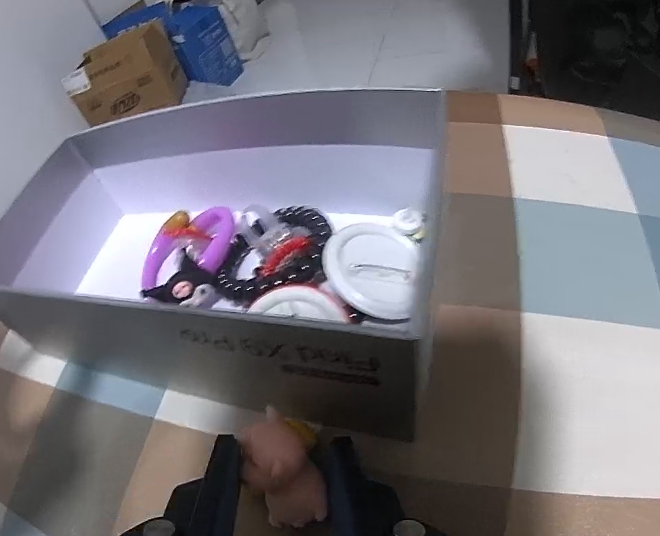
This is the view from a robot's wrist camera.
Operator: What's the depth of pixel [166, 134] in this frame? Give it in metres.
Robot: 0.170
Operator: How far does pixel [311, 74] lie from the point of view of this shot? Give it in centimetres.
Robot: 121.2
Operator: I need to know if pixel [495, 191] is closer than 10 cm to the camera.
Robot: no
